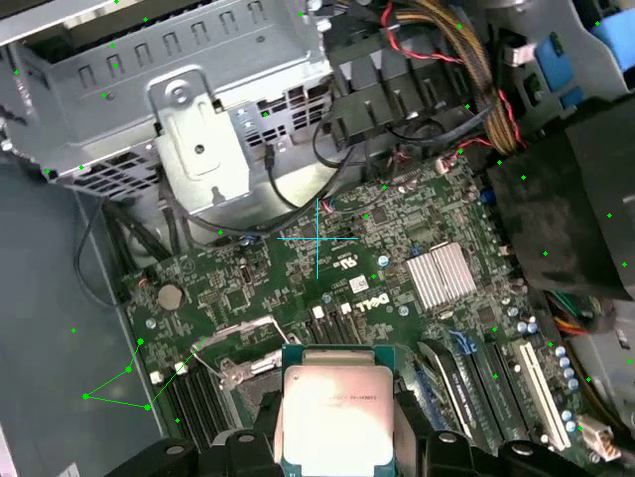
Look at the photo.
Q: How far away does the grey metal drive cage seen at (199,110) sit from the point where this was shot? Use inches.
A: 9.6 in
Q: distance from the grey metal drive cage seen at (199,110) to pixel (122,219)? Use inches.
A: 5.5 in
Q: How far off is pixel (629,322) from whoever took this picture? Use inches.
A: 9.6 in
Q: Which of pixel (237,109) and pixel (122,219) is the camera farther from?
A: Pixel (122,219)
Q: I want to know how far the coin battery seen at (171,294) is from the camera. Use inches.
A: 12.4 in
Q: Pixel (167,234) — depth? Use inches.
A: 13.4 in
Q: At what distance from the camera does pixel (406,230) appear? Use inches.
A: 12.6 in
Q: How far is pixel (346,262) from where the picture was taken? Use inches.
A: 12.6 in
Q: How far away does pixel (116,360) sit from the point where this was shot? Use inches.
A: 11.3 in
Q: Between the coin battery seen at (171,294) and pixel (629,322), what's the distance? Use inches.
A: 12.6 in
